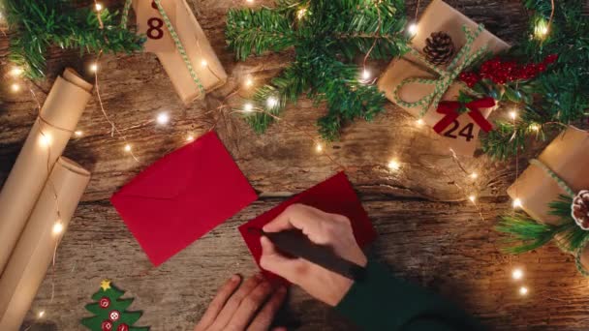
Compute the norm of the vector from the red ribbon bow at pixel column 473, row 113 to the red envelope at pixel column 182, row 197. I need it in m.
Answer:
Roughly 0.401 metres.
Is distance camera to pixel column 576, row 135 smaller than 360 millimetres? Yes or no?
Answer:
No.
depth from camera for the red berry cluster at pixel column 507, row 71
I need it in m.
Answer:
Roughly 0.759 metres.
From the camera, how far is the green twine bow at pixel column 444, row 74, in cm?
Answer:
Roughly 78.6 centimetres.
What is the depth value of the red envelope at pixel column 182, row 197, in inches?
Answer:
Roughly 34.2 inches.
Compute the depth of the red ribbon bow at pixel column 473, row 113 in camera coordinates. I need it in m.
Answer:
Roughly 0.798 metres.
